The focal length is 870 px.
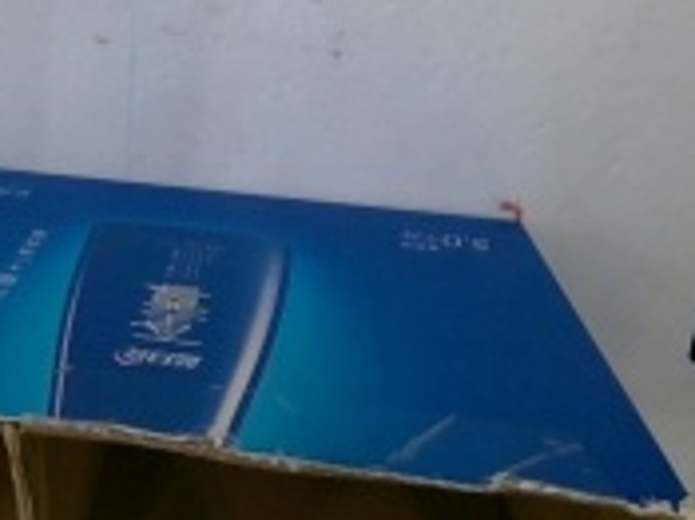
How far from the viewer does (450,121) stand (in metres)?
0.331

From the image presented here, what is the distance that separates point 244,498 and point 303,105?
145mm

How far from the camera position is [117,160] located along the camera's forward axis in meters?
0.327

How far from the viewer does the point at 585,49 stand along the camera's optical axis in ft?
1.063

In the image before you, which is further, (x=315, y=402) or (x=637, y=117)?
(x=637, y=117)

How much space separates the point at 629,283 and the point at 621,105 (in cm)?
7.4

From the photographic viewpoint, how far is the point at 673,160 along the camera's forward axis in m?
0.344

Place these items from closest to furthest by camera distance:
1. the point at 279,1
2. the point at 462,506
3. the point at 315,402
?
the point at 315,402, the point at 279,1, the point at 462,506

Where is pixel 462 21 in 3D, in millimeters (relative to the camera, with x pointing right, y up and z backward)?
(41, 87, -316)

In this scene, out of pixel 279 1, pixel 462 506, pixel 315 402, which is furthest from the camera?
pixel 462 506

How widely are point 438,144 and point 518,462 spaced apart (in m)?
0.160

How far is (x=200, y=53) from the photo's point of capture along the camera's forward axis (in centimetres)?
31.2

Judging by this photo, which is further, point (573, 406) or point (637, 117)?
point (637, 117)

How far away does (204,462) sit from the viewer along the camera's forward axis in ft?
1.076

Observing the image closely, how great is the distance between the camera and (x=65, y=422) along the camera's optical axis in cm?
18.4

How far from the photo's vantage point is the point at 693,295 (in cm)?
36.9

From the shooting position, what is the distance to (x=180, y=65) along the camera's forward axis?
313 mm

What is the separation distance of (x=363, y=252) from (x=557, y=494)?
121 millimetres

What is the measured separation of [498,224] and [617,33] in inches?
3.19

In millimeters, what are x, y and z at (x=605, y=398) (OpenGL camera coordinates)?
(64, -34, -234)

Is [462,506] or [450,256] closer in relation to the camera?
[450,256]

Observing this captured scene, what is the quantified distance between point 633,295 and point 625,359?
0.029 m

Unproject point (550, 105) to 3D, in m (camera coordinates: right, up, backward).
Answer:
(0.074, 0.058, -0.331)
